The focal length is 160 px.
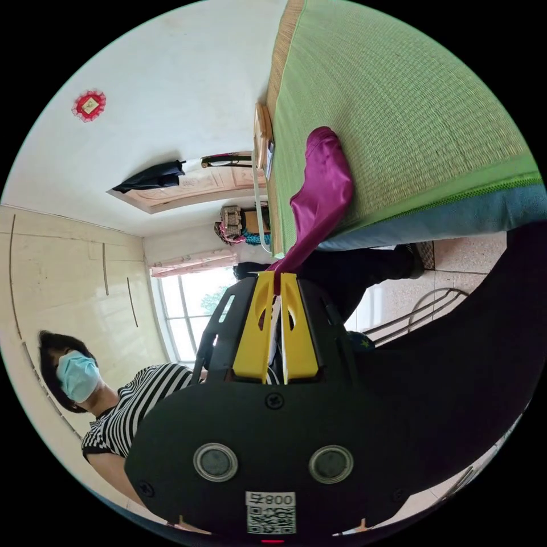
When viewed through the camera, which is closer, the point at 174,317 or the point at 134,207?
the point at 134,207

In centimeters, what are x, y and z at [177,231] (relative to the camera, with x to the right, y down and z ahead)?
(-215.8, -110.8, 324.5)

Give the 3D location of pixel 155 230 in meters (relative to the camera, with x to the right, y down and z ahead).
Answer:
(-2.584, -1.101, 2.953)

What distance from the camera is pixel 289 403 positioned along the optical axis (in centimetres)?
4.4

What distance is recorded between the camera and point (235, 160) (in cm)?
139.5

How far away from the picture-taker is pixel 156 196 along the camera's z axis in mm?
1901

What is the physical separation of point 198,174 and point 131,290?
2778 mm

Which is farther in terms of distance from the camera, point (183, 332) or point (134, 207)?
point (183, 332)

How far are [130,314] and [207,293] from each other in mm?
1872

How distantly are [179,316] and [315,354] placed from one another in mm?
4424

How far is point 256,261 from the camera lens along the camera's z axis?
3.502 m

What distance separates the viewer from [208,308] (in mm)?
3750

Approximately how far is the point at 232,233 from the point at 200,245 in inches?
44.89

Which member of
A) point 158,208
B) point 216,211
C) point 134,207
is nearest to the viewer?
point 134,207

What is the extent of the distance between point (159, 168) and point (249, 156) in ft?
3.136

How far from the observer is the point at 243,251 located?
343.9 centimetres

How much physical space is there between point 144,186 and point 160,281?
111.99 inches

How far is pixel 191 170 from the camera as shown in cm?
151.1

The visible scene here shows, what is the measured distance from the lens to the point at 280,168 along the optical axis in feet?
2.404

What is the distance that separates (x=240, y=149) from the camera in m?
1.275

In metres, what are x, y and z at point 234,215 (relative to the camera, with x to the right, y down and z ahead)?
(-0.626, -1.118, 2.608)

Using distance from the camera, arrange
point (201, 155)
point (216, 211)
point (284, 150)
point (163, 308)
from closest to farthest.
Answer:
point (284, 150) < point (201, 155) < point (216, 211) < point (163, 308)

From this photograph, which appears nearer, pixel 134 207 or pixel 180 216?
pixel 134 207
